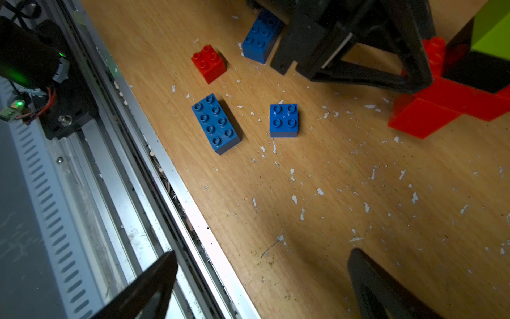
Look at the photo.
How far away along the pointing direction is the blue square brick at [284, 120] from the gripper fingertips?
A: 134 mm B: 188 mm
A: 134 mm
So is the blue square brick at [284, 120] left of the fingers, or right of them?
A: left B: right
B: right
From this vantage point, how far off is the red square brick at [208, 63]?
A: 228 mm B: 484 mm
A: 228 mm
Determine, in the wrist camera frame, whether the TCP must shift up or down to point straight at the blue oblong brick at [215, 123].
A: up B: down
A: up
how far forward along the tool axis is the blue oblong brick at [215, 123] relative to the finger tips
A: 82 mm B: 140 mm
B: 140 mm
How much do the fingers need to go left or right to get in line with the blue oblong brick at [215, 123]?
A: left by 52 mm B: right by 52 mm
A: left by 52 mm
can u tell if the red square brick at [208, 63] is left or right of gripper
A: left B: right
A: left
